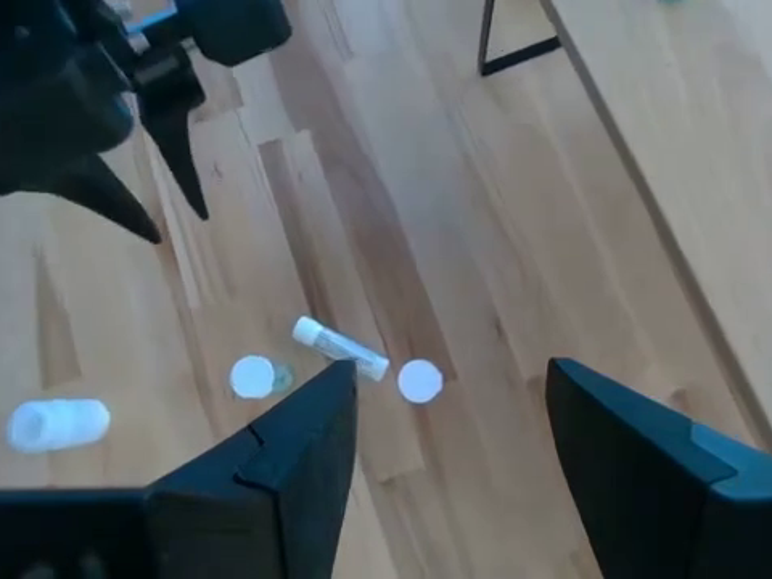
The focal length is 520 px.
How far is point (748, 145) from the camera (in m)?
0.252
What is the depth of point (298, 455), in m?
0.066
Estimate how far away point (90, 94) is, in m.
0.195
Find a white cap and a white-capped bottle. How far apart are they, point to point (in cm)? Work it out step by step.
White cap: pixel (420, 378), depth ~ 32.3 cm
White-capped bottle: pixel (312, 335), depth ~ 38.9 cm
Offset in the image plane ~ 8.2 cm
Depth offset = 38.9 - 32.3 = 6.6 cm
Straight-line distance = sqrt(offset in the image plane**2 + depth offset**2) = sqrt(8.2**2 + 6.6**2) = 10.5 cm
